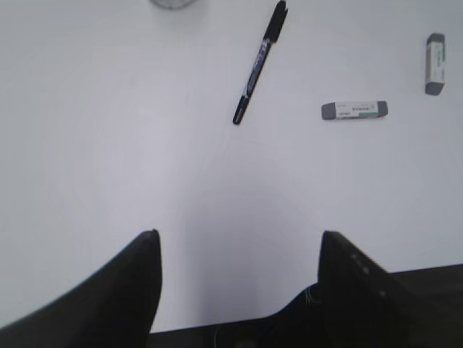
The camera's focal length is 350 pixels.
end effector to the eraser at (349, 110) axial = 25.4 centimeters.
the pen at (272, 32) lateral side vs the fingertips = Right.
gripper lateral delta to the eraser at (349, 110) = 11.5 centimeters right.
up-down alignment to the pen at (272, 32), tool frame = 6.4 centimeters up.
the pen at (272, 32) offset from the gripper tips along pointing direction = 28.9 centimeters.
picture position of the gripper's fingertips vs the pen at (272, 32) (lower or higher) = Lower.
